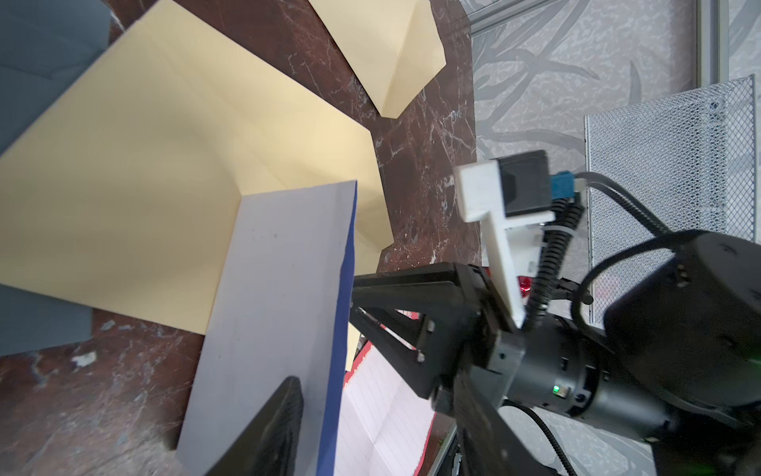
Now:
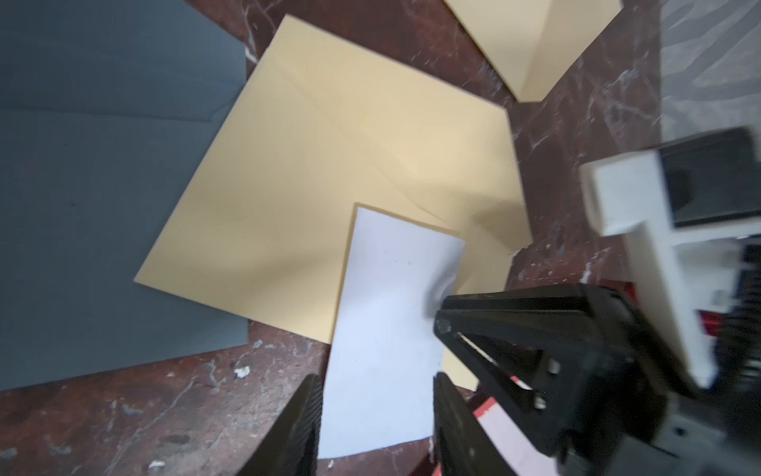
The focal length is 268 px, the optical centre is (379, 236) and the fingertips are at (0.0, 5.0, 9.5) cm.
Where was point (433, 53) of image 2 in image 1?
[308, 58]
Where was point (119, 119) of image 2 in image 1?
out of view
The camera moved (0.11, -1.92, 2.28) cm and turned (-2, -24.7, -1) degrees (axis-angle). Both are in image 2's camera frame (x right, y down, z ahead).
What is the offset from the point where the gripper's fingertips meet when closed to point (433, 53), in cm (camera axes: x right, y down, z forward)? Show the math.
Same point in image 1: (308, 58)
Lens distortion: small
With the camera's turn undone = (308, 58) rotated by (2, 24.7, 1) degrees = (429, 47)
Parallax in y = 47 - 53 = -6 px, too small to triangulate
Depth ≈ 18.0 cm
Right of the camera ≈ 3.6 cm
Down from the camera ≈ -11.5 cm
From the fingertips = (right, down, depth) - fingertips = (3.6, -11.5, 18.0) - (0.0, 5.0, 9.5) = (3.6, -16.5, 8.5) cm
Between the fingers? no
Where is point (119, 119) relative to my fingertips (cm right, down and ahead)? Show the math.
Same point in image 1: out of view, so can't triangulate
Depth ≈ 10.0 cm
Right of the camera ≈ -9.7 cm
Down from the camera ≈ -4.1 cm
From the fingertips = (right, down, depth) - fingertips = (-9.7, -4.1, 10.0) - (0.0, 5.0, 9.5) = (-9.7, -9.1, 0.5) cm
Between the fingers? no
